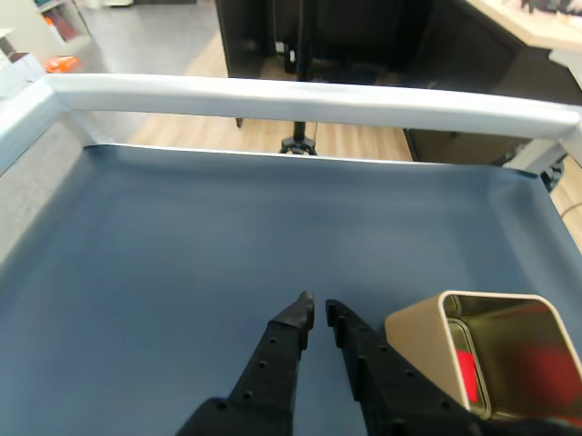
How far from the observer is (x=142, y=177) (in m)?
0.251

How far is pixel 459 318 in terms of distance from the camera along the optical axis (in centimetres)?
18.7

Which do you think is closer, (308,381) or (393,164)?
(308,381)

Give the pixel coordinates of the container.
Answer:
(416,347)

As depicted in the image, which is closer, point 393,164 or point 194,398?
point 194,398

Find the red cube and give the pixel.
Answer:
(466, 378)

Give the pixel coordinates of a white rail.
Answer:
(309,95)

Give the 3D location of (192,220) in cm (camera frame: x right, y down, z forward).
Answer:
(-9.4, 0.3, 22.9)

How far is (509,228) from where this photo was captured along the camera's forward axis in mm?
227

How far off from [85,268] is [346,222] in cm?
25.1

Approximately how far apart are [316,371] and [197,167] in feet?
0.764

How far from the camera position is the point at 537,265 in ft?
0.691

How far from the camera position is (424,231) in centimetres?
22.5

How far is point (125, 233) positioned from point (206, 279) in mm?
98

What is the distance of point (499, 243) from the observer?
220mm

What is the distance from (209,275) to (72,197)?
0.179m

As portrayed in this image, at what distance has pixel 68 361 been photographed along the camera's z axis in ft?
0.567

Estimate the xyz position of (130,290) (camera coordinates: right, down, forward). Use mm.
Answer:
(-136, 64, 197)

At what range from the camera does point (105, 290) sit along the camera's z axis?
0.197 metres
